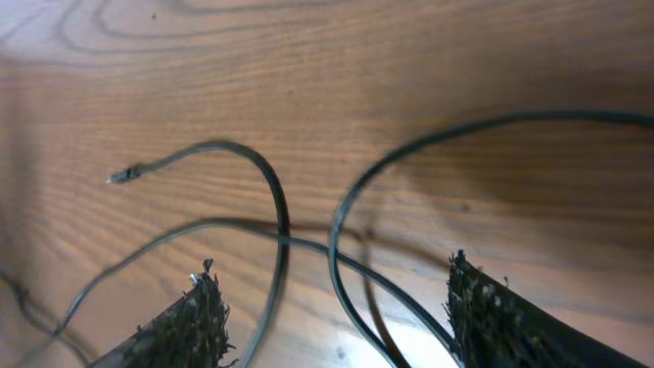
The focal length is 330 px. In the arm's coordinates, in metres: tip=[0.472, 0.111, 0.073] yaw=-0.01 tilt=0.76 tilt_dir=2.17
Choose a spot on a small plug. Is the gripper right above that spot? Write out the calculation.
Small plug: pixel (126, 175)
Spot straight below the gripper: (401, 278)
Error right in the image ≈ -0.236 m
Error up in the image ≈ 0.072 m
Image right, in the arm's axes = (cos(yaw), sin(yaw)) = (cos(-0.01), sin(-0.01)) = (1.000, -0.010)
Image up, in the arm's axes = (-sin(yaw), cos(yaw)) = (0.010, 1.000)
Move = error right * image right + error up * image up = -0.236 * (1.000, -0.010) + 0.072 * (0.010, 1.000) = (-0.235, 0.074) m
Target = tip + move = (0.472, 0.111) + (-0.235, 0.074) = (0.237, 0.185) m
Distance to move = sqrt((-0.235)^2 + 0.074^2) = 0.246 m
Lined up (within 0.02 m)? 0.246 >= 0.02, so no
